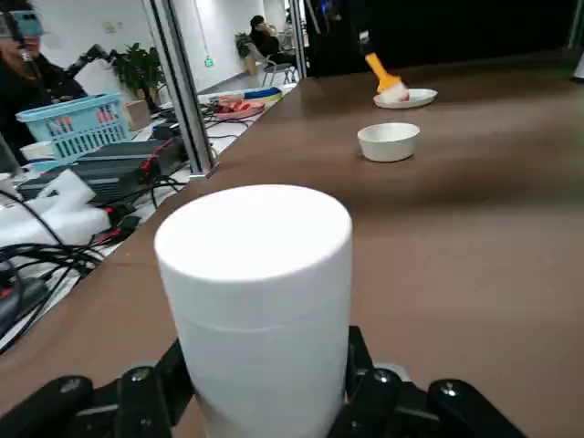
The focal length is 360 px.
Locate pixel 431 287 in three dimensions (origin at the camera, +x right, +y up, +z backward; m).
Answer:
(0.144, -0.067, -0.369)

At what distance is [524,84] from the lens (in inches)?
40.78

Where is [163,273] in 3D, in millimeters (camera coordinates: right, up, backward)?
(-35, -13, -94)

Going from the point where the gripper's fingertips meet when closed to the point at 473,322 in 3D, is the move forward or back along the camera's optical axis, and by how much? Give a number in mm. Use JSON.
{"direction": "forward", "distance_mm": 166}

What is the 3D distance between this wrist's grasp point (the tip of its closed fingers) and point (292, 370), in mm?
58

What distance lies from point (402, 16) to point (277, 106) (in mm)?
737

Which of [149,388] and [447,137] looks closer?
[149,388]

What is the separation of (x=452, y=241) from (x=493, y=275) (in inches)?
2.81

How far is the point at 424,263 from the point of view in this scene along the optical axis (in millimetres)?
404

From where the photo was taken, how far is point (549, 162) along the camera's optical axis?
573 mm

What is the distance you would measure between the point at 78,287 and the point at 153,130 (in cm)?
73.7

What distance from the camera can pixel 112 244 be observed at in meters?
0.566

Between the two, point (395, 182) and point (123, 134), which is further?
point (123, 134)

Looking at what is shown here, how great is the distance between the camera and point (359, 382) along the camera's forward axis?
10.9cm

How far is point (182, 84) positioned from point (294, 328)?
26.87 inches

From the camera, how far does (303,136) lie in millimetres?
907

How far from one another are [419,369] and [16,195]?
0.817 meters

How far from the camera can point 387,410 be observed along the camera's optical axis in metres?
0.085

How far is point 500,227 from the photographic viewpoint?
1.446 feet

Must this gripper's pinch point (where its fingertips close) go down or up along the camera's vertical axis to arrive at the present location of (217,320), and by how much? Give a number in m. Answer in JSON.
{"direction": "up", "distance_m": 0.026}

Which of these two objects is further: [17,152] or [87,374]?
[17,152]

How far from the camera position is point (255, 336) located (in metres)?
0.090

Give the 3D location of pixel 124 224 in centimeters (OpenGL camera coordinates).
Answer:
(-28.7, -0.1, -59.9)

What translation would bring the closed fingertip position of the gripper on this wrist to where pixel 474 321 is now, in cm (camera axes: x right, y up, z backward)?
(17.3, -3.9, -16.6)

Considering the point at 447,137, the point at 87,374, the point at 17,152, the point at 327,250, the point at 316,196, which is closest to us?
the point at 327,250

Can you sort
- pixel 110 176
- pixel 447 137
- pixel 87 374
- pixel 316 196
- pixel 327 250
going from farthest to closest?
1. pixel 447 137
2. pixel 110 176
3. pixel 87 374
4. pixel 316 196
5. pixel 327 250

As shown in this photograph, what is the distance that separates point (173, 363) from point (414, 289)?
30.5 cm
